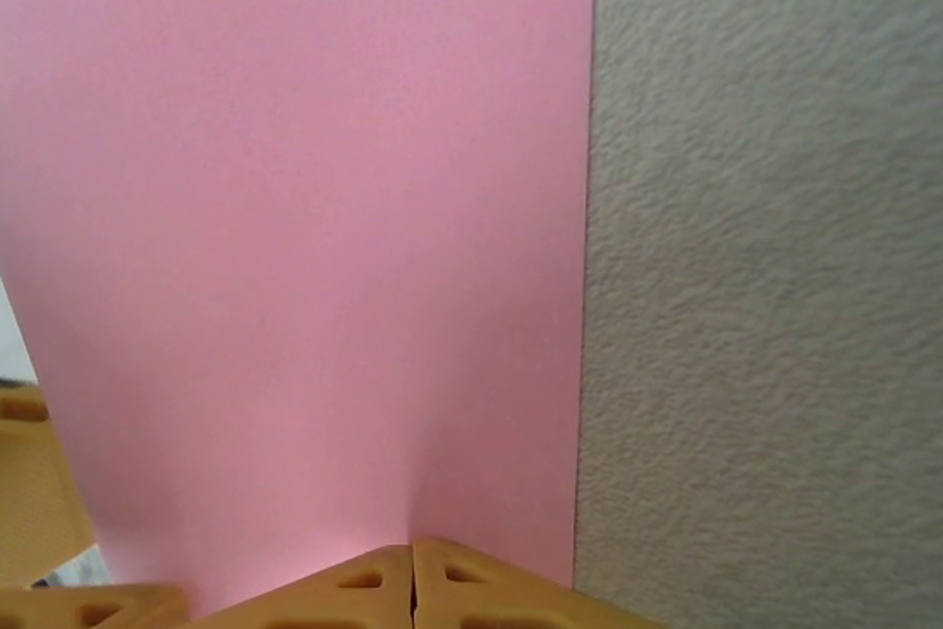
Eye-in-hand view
Query: How much should the claw move across and up or down to aim at the pink paper at (273, 155)?
Result: Left by 0.6 inches / up by 2.2 inches
Query: How far must you still advance to be level with the pink paper at (273, 155)?
Result: Approximately 0.2 inches
